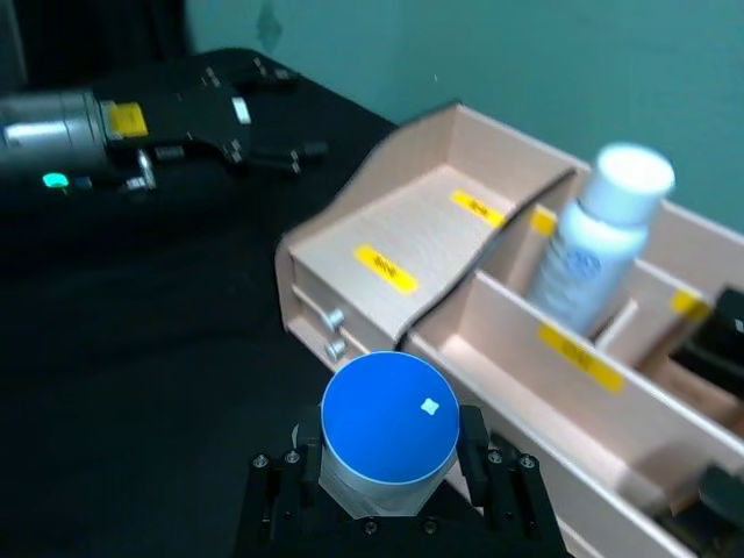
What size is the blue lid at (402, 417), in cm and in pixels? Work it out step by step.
Physical span ≈ 4.5 cm
Edges: (322, 417), (458, 417)
Apparent span = 458 - 322 = 136 px
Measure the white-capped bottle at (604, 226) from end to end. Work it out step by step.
Physical span ≈ 9.9 cm
Edges: (550, 315), (652, 149)
Apparent span = √((652 - 550)² + (315 - 149)²) = 195 px
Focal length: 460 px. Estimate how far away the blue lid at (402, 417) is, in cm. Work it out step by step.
Depth = focal length · physical span / apparent span = 460 · 4.5 / 136 = 15.2 cm
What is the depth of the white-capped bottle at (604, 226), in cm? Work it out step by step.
Depth = focal length · physical span / apparent span = 460 · 9.9 / 195 = 23.4 cm
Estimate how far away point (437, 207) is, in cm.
35.7
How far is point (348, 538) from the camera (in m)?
0.10
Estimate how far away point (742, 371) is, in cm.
21.6
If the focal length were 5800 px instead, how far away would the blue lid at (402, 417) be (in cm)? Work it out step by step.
Depth = focal length · physical span / apparent span = 5800 · 4.5 / 136 = 191.9 cm
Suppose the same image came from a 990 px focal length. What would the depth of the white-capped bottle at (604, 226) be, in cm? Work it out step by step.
Depth = focal length · physical span / apparent span = 990 · 9.9 / 195 = 50.3 cm
